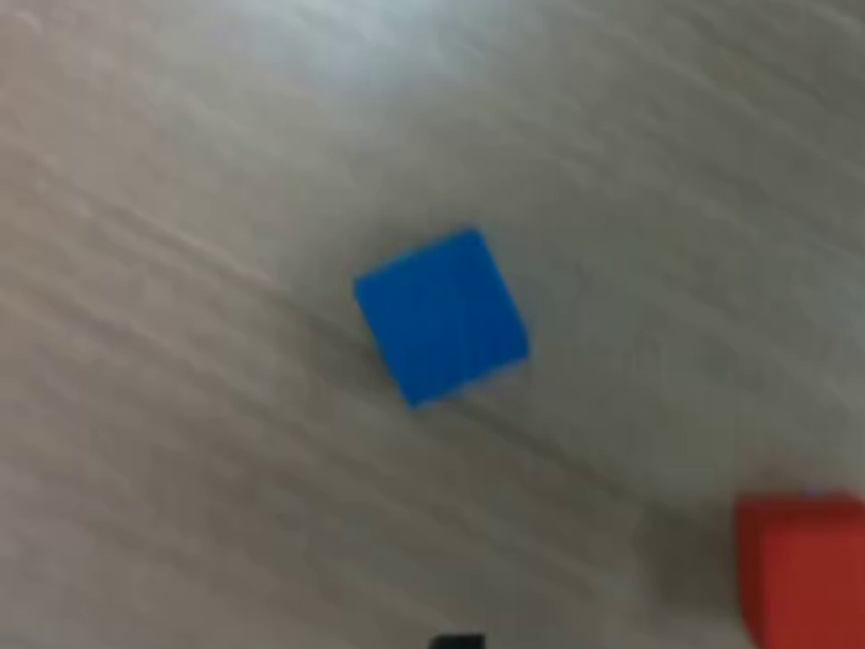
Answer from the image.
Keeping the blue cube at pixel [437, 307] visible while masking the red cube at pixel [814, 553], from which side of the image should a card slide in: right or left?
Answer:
Right
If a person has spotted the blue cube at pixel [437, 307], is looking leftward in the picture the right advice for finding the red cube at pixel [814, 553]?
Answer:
No
